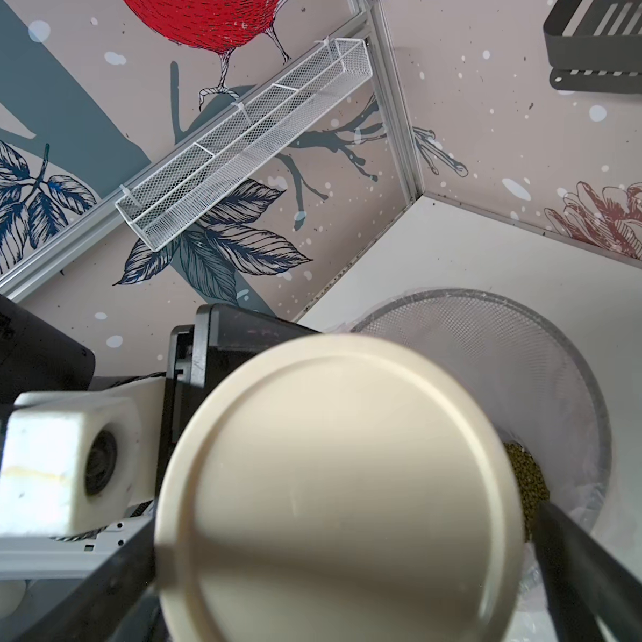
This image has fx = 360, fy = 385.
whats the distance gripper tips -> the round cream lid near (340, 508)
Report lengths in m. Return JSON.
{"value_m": 0.016}
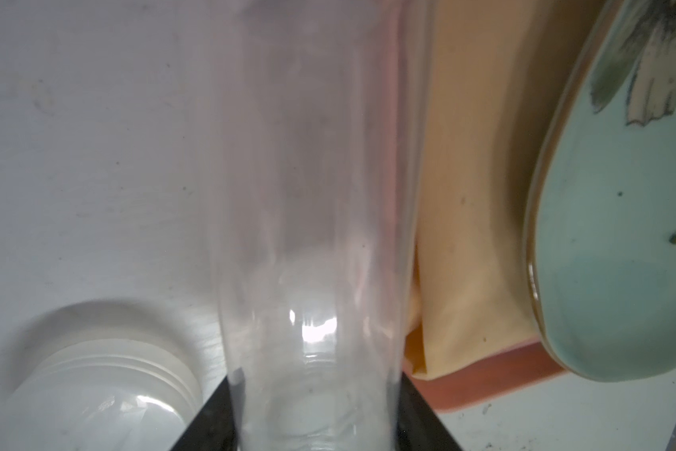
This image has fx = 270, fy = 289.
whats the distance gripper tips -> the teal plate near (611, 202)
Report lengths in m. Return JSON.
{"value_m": 0.145}
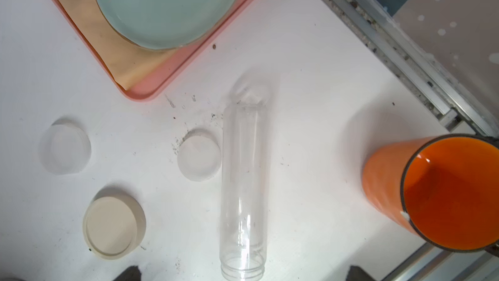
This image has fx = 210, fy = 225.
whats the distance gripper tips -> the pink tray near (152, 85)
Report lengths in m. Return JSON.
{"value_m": 0.262}
